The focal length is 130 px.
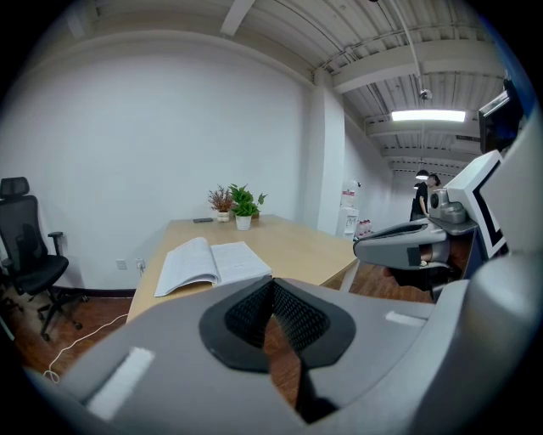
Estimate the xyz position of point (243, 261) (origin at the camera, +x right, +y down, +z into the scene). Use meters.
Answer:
(-0.093, 0.166, 0.440)

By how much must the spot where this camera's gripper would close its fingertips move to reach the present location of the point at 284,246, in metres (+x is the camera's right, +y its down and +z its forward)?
(0.064, 0.100, 0.500)

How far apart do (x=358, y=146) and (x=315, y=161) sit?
192.0cm

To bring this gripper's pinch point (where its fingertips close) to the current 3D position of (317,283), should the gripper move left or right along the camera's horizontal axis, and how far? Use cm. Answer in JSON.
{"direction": "right", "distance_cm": 13.9}

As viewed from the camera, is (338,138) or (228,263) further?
(338,138)

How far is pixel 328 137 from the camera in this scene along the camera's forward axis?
142.4 cm

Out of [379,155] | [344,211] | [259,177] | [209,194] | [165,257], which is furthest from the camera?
[379,155]

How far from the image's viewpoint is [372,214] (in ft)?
11.13

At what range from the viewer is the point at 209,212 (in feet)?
3.57

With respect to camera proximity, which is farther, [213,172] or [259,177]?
[259,177]

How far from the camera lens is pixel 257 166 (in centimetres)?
125.5

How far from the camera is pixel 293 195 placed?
62.19 inches

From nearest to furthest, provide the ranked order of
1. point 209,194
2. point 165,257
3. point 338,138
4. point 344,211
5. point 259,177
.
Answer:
point 165,257 → point 209,194 → point 259,177 → point 338,138 → point 344,211

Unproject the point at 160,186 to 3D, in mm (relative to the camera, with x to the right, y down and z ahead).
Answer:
(-875, -231, 832)

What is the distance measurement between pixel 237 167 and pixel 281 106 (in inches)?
37.39

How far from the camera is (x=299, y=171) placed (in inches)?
61.83

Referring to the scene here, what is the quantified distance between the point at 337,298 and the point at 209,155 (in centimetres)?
122.7

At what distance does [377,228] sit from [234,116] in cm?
540.2

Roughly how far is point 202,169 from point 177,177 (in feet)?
0.70

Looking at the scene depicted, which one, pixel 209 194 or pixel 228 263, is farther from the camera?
pixel 209 194

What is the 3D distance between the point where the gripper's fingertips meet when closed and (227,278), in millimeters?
293

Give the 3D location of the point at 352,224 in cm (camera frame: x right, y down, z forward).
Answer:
(141.6, 16.2, 196.5)

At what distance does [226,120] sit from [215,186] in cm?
63.8

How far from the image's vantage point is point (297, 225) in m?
1.02

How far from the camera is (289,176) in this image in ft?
4.92

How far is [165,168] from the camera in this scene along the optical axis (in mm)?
825

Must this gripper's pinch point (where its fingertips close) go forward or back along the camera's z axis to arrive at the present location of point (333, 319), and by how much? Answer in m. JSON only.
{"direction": "back", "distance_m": 0.065}
